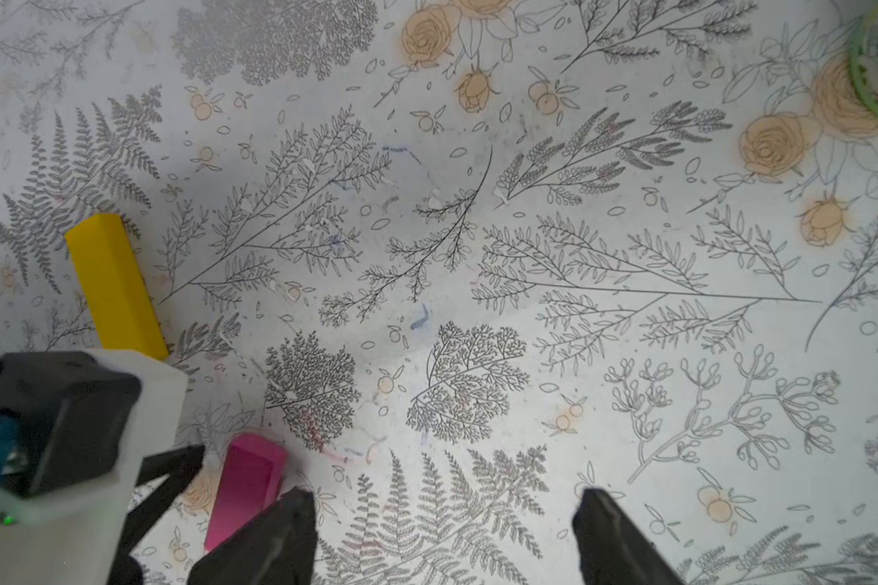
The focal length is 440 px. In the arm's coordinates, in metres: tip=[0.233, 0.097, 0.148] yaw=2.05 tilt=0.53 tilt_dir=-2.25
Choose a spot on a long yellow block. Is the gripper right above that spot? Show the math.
Long yellow block: pixel (109, 277)
Where the gripper would land: (509, 372)
Gap right in the picture ≈ -0.235 m
Gap up in the picture ≈ 0.043 m
Picture right, in the arm's axes = (cos(yaw), sin(yaw)) = (cos(2.05), sin(2.05)) = (-0.461, 0.887)
Picture up, in the arm's axes = (-sin(yaw), cos(yaw)) = (-0.887, -0.461)
Move = gap right · picture right + gap up · picture up = -0.235 · (-0.461, 0.887) + 0.043 · (-0.887, -0.461) = (0.070, -0.228) m
Target = tip + move = (0.233, 0.097) + (0.070, -0.228) = (0.303, -0.131) m
Distance to move = √(0.070² + (-0.228)²) = 0.239 m
Lined up (within 0.02 m)? 0.239 ≥ 0.02, so no
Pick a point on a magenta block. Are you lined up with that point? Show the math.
Magenta block: pixel (249, 482)
Where the gripper would land: (509, 372)
Gap right in the picture ≈ -0.145 m
Gap up in the picture ≈ -0.063 m
Picture right, in the arm's axes = (cos(yaw), sin(yaw)) = (cos(2.05), sin(2.05)) = (-0.461, 0.887)
Picture up, in the arm's axes = (-sin(yaw), cos(yaw)) = (-0.887, -0.461)
Move = gap right · picture right + gap up · picture up = -0.145 · (-0.461, 0.887) + (-0.063) · (-0.887, -0.461) = (0.123, -0.100) m
Target = tip + move = (0.233, 0.097) + (0.123, -0.100) = (0.356, -0.003) m
Distance to move = √(0.123² + (-0.100)²) = 0.159 m
Lined up (within 0.02 m)? 0.159 ≥ 0.02, so no
